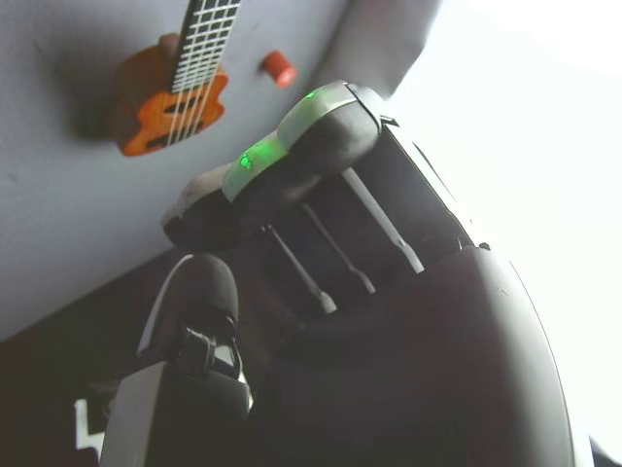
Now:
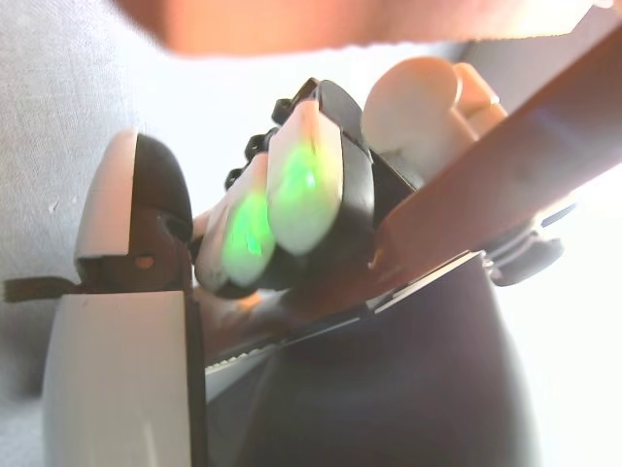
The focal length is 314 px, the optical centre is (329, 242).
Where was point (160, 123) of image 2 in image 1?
out of view
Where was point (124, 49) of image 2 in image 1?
out of view
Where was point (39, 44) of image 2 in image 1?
out of view
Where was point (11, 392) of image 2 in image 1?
[17, 139]
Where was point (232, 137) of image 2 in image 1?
out of view
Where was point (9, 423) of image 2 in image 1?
[20, 171]
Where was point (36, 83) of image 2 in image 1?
out of view
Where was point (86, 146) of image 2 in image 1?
out of view
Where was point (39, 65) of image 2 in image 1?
out of view
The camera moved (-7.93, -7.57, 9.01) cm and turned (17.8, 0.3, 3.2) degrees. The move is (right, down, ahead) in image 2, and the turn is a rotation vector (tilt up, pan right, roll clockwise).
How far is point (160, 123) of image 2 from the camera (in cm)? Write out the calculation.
Same point in image 1: out of view, so can't triangulate
Depth ≈ 13.4 cm
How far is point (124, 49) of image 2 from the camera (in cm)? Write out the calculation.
Same point in image 1: out of view, so can't triangulate
Depth ≈ 10.6 cm
